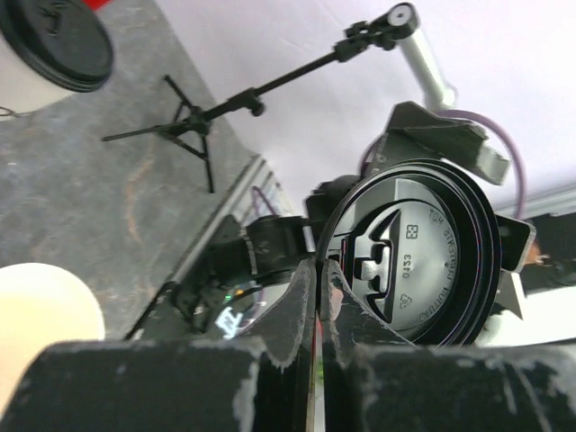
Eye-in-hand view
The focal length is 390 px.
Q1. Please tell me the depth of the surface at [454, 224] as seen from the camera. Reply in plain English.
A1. Approximately 16.6 cm.

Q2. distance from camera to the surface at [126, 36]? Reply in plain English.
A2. Close to 56.5 cm.

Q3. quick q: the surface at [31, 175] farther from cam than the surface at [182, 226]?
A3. No.

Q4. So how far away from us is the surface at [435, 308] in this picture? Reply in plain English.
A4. Maybe 16.9 cm.

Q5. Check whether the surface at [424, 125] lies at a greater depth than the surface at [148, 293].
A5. No.

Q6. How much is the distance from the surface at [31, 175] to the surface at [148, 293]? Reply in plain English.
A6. Somewhere around 17.1 cm.

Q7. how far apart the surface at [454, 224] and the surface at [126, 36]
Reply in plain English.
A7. They're about 55.9 cm apart.

